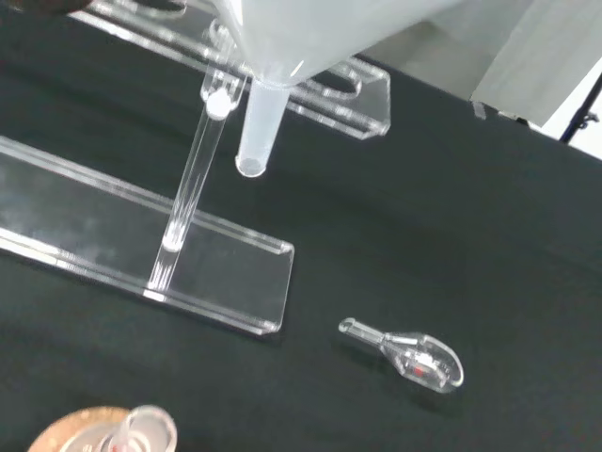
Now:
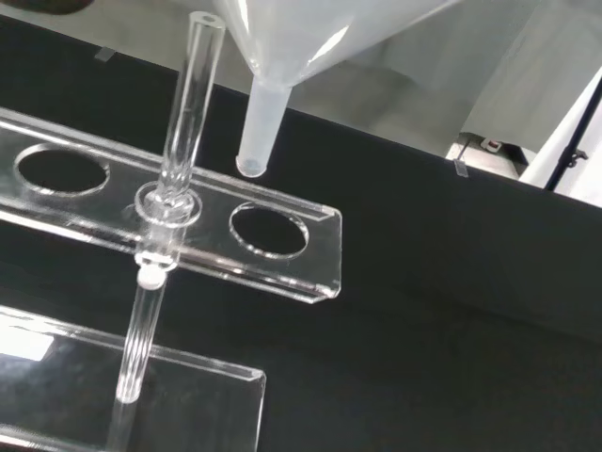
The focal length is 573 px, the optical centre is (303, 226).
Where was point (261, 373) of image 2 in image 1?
[289, 247]
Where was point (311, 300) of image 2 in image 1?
[363, 136]
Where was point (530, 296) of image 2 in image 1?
[538, 224]
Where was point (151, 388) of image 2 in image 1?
[193, 244]
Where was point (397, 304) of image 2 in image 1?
[414, 213]
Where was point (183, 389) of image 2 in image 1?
[221, 249]
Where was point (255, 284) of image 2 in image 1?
[313, 116]
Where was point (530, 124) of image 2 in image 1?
[542, 101]
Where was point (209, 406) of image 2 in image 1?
[243, 265]
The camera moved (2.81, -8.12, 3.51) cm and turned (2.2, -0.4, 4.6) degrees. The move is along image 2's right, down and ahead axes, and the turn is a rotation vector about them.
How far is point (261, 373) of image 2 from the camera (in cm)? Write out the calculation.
Match in image 1: (289, 247)
Lens distortion: small
Without the rotation = (289, 247) rotated by (-2.2, 0.4, -4.6) degrees = (296, 270)
Shift in y = 270 - 373 = -103 px
Pixels from centre = 270 - 226 = 44 px
Depth = (focal length * move down - pixels from centre * move ahead) / shift = (573 * (-8.12) - 44 * 3.51) / (-103) = (-4652.76 - 154.44) / (-103) = -4807.2 / (-103) = 46.7 cm
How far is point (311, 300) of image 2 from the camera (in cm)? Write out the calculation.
Match in image 1: (363, 136)
Lens distortion: small
Without the rotation = (363, 136) rotated by (-2.2, 0.4, -4.6) degrees = (360, 154)
Shift in y = 154 - 300 = -146 px
Pixels from centre = 154 - 226 = -72 px
Depth = (focal length * move down - pixels from centre * move ahead) / shift = (573 * (-8.12) - (-72) * 3.51) / (-146) = (-4652.76 - (-252.72)) / (-146) = -4400.04 / (-146) = 30.1 cm
